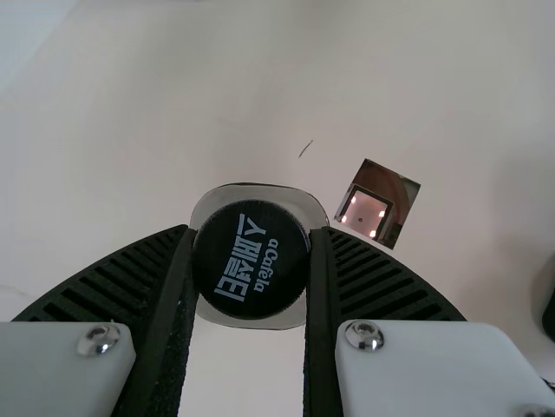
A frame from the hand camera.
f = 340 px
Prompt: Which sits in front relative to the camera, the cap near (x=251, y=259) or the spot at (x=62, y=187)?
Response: the cap near (x=251, y=259)

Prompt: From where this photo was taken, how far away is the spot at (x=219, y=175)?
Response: approx. 333 millimeters

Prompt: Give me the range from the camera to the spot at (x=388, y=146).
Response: approx. 337 millimeters

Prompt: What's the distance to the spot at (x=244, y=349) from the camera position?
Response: approx. 292 millimeters

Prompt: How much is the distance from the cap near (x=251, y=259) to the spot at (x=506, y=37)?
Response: approx. 415 millimeters

